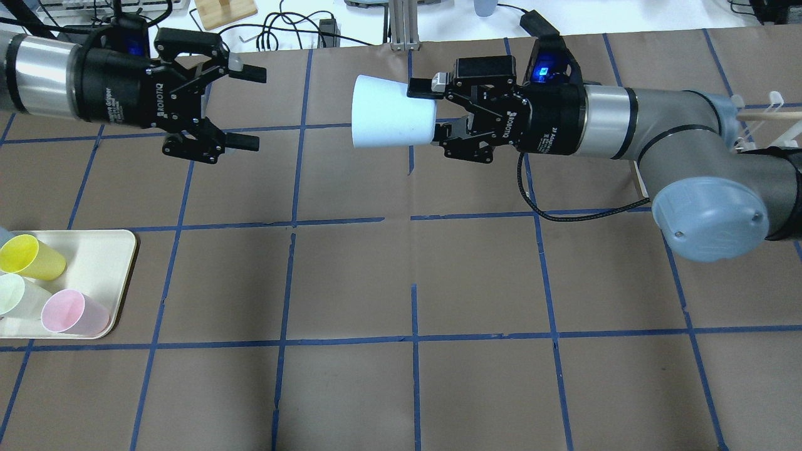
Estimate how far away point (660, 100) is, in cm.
43.6
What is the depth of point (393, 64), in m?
1.048
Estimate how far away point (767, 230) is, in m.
0.355
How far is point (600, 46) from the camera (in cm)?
103.8
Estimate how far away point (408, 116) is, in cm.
45.2
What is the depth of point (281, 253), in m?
0.868
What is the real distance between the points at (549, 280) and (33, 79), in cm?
77.5
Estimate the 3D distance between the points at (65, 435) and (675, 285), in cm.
110.5
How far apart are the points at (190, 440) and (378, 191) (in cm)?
55.7
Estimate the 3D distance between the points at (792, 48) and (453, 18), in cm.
80.2
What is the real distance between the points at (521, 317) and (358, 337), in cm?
29.7
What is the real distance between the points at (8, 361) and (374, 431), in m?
0.689
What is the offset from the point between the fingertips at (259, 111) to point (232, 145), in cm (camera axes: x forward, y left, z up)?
1.4, 3.6, -3.6
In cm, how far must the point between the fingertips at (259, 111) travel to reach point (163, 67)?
10.3
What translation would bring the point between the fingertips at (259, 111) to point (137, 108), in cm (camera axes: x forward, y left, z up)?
-6.8, 9.9, -1.5
